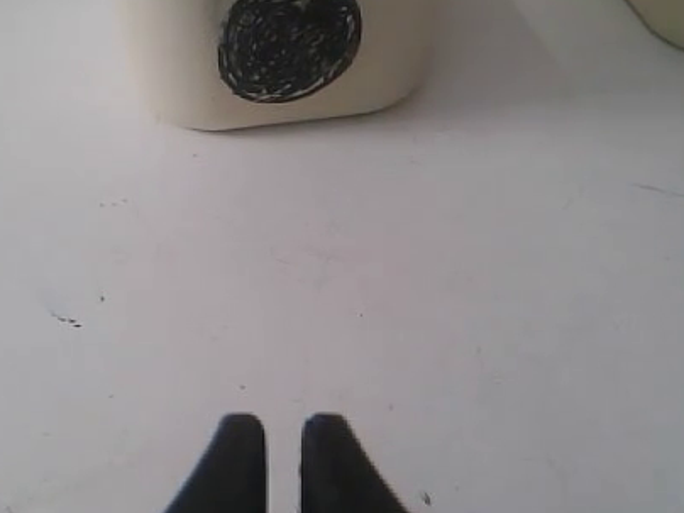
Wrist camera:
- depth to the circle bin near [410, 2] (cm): 38
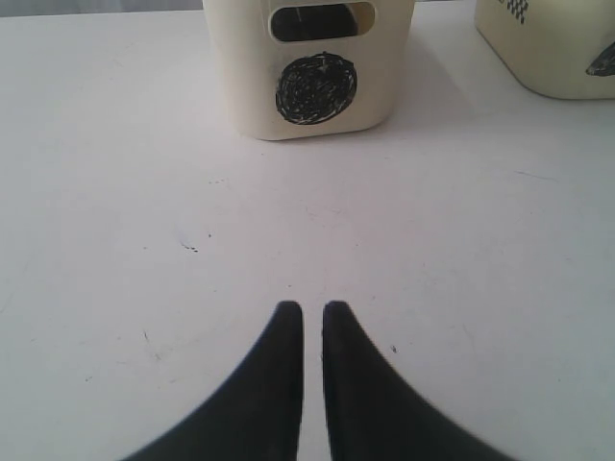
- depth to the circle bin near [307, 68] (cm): 36
